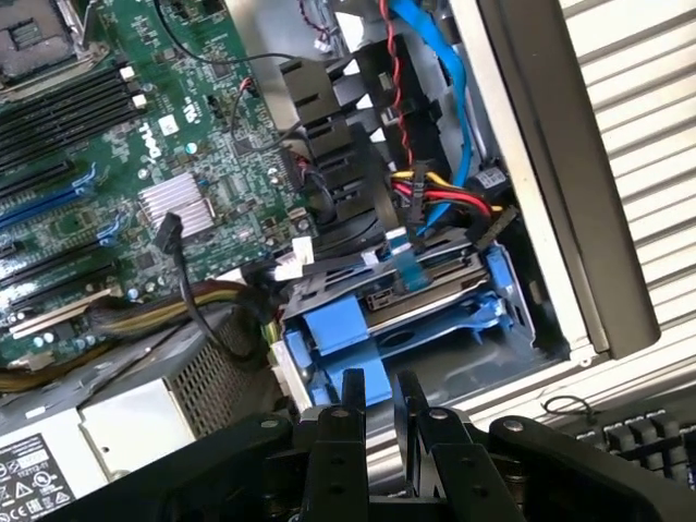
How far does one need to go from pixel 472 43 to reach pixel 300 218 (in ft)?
0.629

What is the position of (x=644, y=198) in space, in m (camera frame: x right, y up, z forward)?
(0.258, 0.054, 0.370)

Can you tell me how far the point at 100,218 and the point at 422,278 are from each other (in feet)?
0.946

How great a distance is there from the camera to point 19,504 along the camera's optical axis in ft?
0.676

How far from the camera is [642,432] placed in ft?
1.161

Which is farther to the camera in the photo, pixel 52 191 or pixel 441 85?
pixel 52 191

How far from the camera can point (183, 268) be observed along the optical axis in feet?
0.862

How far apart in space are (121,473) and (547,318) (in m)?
0.223

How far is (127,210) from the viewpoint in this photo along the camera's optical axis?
0.336 metres

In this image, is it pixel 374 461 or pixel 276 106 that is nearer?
pixel 276 106

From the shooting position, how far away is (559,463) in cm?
8.9

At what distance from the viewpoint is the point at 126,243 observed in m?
0.340

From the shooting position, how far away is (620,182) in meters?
0.368

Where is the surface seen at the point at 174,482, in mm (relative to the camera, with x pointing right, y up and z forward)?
(-33, -42, 80)

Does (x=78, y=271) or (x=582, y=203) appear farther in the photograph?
(x=78, y=271)

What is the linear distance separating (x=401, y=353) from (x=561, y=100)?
0.169 metres

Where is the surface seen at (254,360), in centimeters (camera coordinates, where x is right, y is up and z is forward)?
(-6.9, -7.3, 31.4)

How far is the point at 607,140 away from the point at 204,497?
15.88 inches

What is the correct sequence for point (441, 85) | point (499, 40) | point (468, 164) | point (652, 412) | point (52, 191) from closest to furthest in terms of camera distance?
1. point (499, 40)
2. point (468, 164)
3. point (441, 85)
4. point (52, 191)
5. point (652, 412)

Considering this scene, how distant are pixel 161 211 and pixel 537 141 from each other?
10.61 inches

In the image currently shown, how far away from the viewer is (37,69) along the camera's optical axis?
12.54 inches

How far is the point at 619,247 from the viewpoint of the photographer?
193 millimetres

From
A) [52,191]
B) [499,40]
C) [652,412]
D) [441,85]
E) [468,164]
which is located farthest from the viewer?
[652,412]
